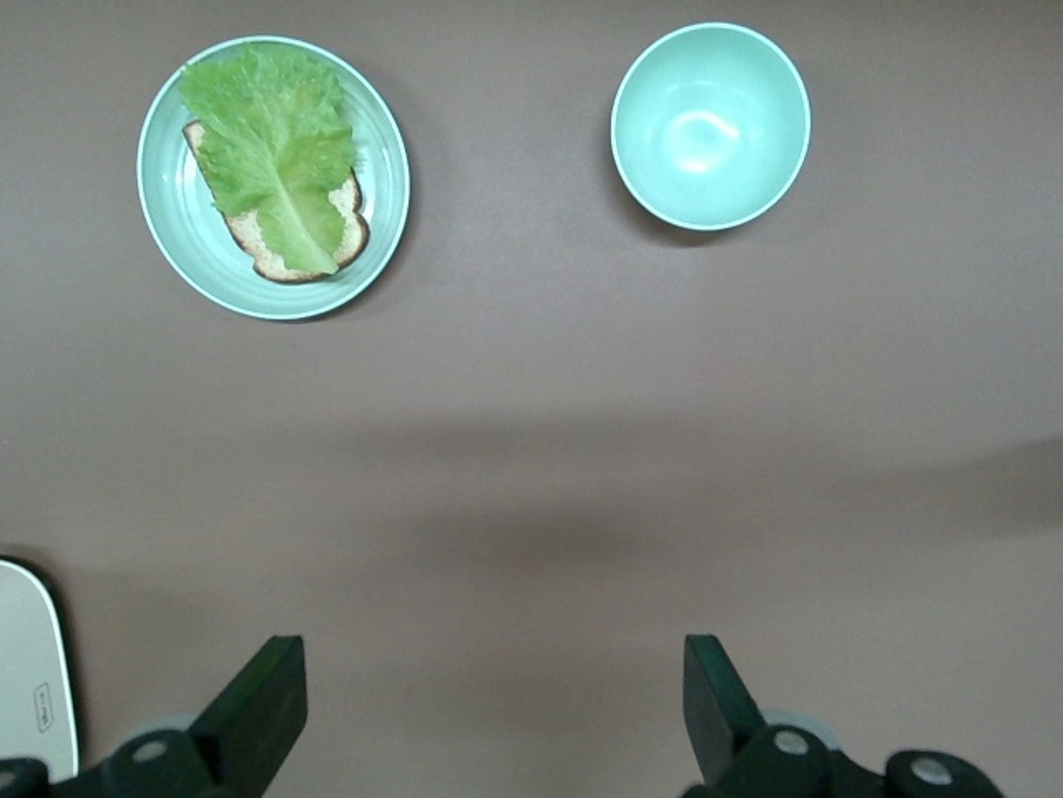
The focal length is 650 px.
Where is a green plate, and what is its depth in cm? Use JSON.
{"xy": [166, 250], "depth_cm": 47.5}
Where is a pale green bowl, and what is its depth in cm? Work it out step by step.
Location: (711, 127)
Edge pixels: (610, 127), (809, 127)
Size in pixels = 809 - 610 = 199 px
True size: about 13.4 cm
Distance = focal length * true size / size in pixels = 650 * 13.4 / 199 = 43.8 cm
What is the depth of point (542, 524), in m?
0.53
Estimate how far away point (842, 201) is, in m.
0.49
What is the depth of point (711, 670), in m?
0.13
